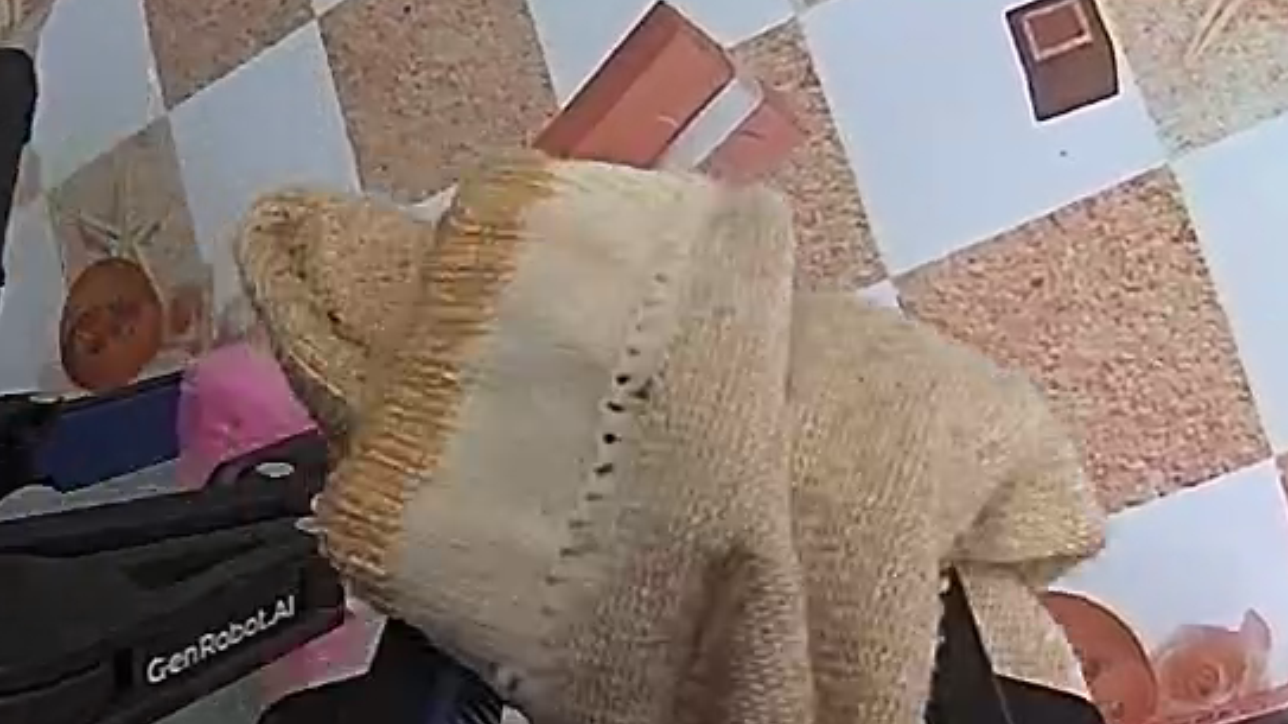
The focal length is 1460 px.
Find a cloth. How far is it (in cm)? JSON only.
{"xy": [674, 497], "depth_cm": 9.2}
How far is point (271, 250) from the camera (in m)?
0.116
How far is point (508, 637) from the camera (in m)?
0.092
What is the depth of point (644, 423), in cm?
9.5
